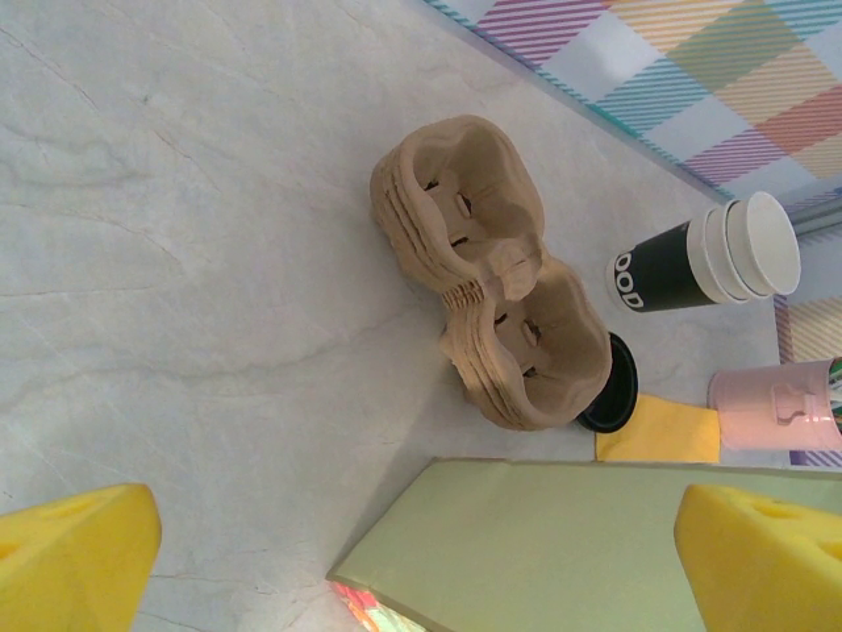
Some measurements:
How much further along its pointing direction must the tool tip go to reach the level of the black lid?
approximately 30.7 cm

side-to-side offset of the black lid from fingertips
17.5 cm to the right

Measured only along the gripper's pointing direction, how far away from the fingertips is the brown pulp cup carrier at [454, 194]?
approximately 31.4 cm

